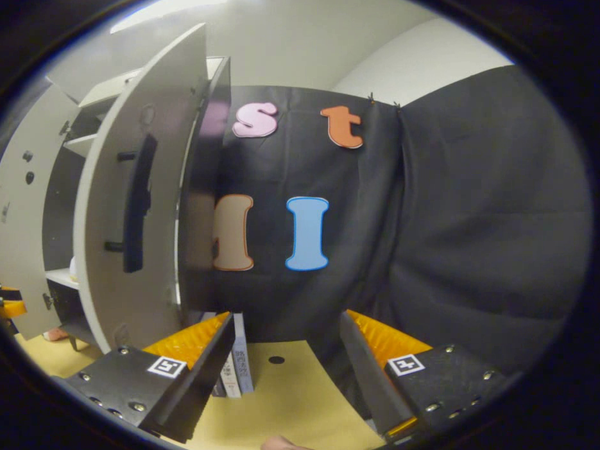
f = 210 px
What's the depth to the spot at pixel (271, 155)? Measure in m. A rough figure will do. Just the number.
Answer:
0.79
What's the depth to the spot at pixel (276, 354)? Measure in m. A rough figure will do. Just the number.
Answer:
0.66
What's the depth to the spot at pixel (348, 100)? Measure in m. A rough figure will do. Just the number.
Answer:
0.90
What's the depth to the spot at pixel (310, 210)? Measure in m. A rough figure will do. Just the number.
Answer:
0.80
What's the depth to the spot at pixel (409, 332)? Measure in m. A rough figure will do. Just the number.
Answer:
0.69
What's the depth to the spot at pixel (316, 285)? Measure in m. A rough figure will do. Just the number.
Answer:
0.81
